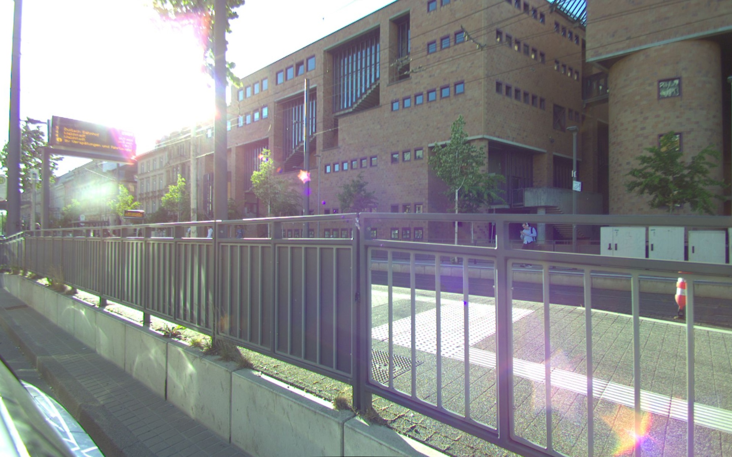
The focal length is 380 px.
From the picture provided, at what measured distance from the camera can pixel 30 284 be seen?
696cm

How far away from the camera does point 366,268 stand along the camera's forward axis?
14.8m

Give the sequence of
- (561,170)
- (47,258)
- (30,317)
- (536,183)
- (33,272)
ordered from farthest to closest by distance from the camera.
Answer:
1. (561,170)
2. (536,183)
3. (33,272)
4. (47,258)
5. (30,317)

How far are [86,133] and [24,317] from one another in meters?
4.10

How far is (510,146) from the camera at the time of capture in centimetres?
2989

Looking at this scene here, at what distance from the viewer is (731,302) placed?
304 inches

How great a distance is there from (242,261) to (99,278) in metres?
16.2

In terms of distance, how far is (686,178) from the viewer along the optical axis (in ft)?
62.5

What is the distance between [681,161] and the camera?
1857 centimetres

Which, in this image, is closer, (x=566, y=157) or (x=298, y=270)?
(x=298, y=270)

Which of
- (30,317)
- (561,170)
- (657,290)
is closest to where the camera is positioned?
(30,317)

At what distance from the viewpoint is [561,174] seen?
3626 centimetres

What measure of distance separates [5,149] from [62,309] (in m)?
13.0

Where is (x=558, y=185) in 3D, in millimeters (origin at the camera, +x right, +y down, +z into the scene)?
(18662, -3843, 35844)

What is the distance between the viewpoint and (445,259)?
621 inches

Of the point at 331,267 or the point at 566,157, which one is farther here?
the point at 566,157

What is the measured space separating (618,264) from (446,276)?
5.18m

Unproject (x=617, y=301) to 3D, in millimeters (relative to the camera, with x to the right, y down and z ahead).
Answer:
(5269, 1487, 7800)

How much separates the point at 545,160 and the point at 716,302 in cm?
2717

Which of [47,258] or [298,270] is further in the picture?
[298,270]

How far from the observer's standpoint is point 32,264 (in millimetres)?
7694

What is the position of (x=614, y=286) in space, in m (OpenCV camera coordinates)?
(6.30, 1.43, 9.45)

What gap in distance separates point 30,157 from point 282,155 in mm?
31561
